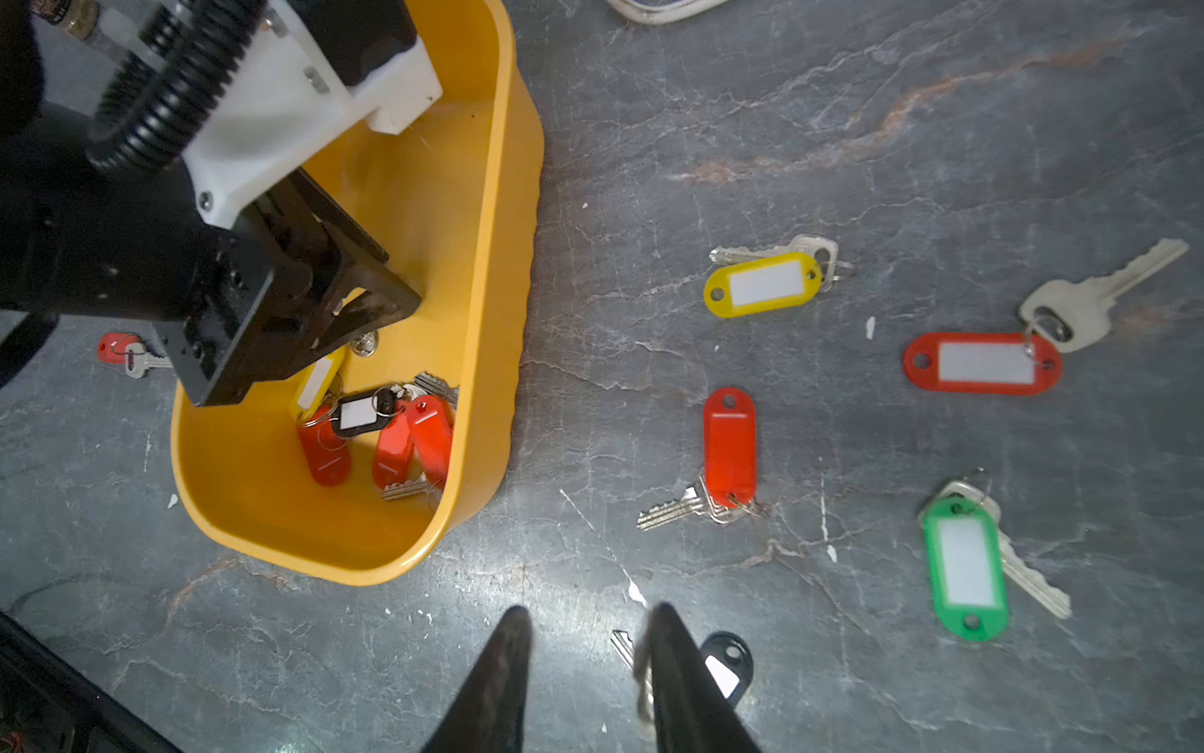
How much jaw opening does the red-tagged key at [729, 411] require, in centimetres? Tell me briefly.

Width-wise, the red-tagged key at [729, 411] comes in at 2.2 centimetres.

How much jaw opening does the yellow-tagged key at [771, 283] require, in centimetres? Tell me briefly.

Width-wise, the yellow-tagged key at [771, 283] comes in at 2.2 centimetres.

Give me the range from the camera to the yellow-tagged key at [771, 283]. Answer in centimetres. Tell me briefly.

The camera is separated from the yellow-tagged key at [771, 283] by 18.8 centimetres.

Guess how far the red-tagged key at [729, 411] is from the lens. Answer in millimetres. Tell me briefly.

The z-distance from the camera to the red-tagged key at [729, 411] is 190 millimetres.

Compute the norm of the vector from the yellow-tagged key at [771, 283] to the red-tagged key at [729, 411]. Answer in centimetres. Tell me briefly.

Going straight from the yellow-tagged key at [771, 283] to the red-tagged key at [729, 411] covers 5.7 centimetres.

